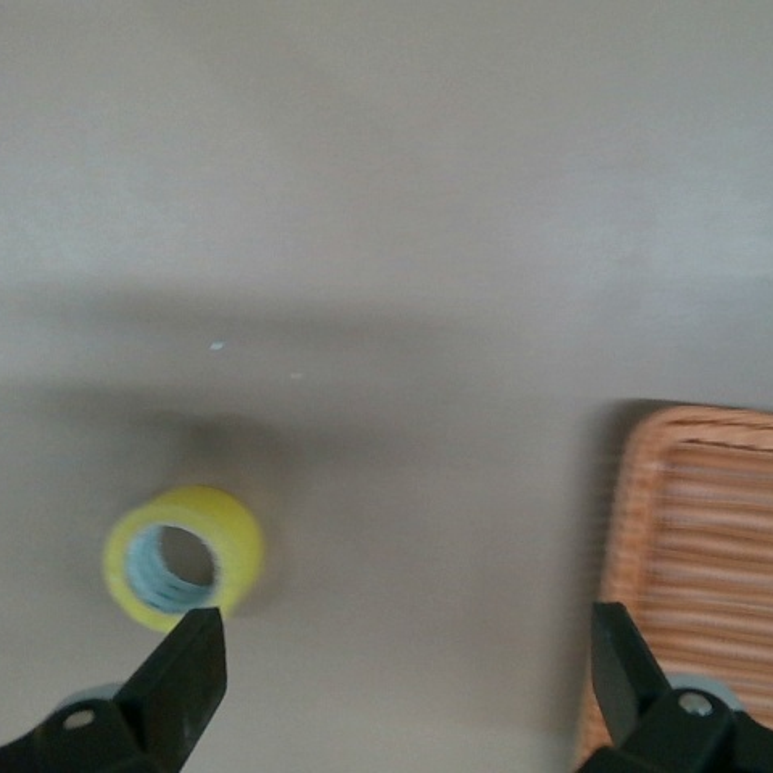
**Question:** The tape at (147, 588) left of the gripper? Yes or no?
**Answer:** Yes

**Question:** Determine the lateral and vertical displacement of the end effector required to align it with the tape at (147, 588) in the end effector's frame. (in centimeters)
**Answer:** left: 23.0 / down: 13.9

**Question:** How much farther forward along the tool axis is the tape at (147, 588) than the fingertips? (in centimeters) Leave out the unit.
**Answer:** 32.3

